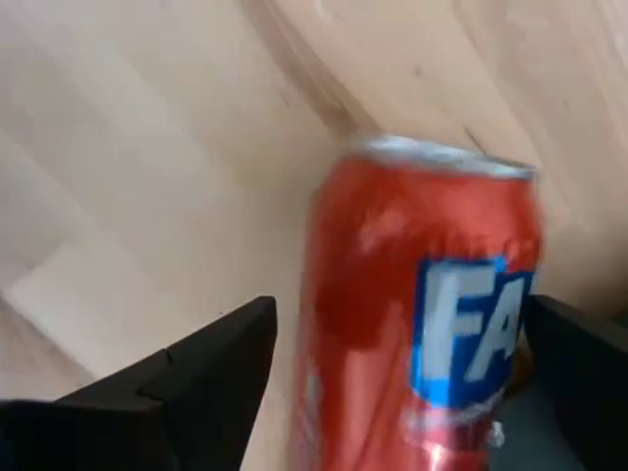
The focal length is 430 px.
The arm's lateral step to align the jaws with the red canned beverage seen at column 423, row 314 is 0.3 centimeters right.
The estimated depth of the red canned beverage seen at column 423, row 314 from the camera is 10.3 centimeters.
